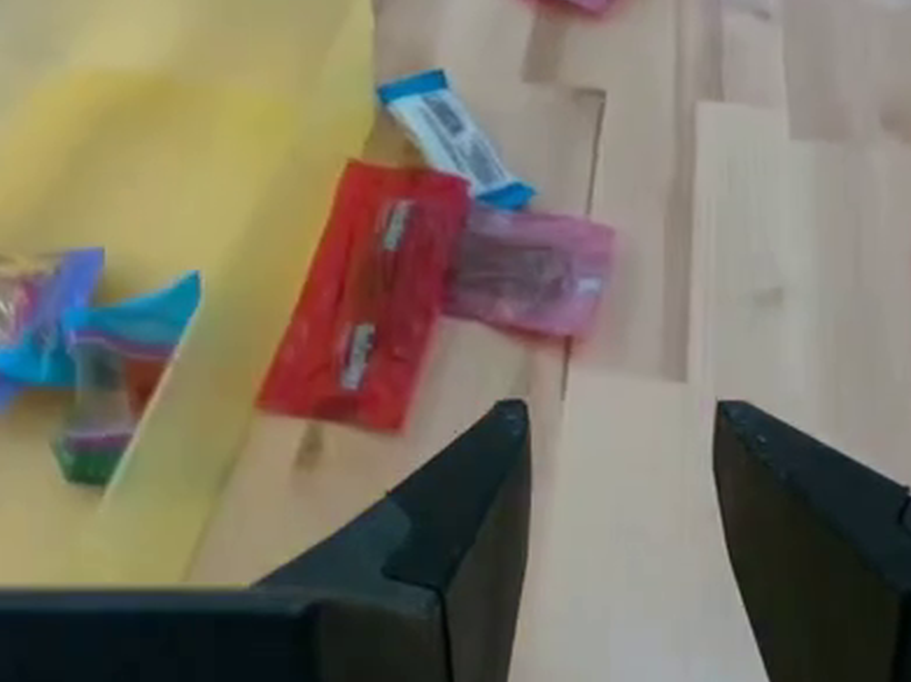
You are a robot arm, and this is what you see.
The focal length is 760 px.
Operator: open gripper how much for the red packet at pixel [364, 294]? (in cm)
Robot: 5.3 centimetres
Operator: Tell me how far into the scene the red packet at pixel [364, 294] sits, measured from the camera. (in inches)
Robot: 11.0 inches
